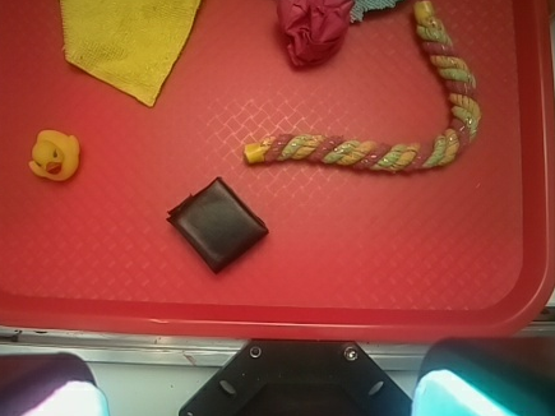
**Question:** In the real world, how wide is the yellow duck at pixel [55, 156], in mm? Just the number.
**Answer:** 30

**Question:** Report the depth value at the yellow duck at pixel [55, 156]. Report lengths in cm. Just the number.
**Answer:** 27

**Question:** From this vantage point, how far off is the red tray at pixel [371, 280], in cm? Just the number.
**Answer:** 28

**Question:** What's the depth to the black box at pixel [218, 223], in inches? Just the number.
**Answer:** 10

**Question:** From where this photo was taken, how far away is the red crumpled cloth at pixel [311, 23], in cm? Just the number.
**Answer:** 26

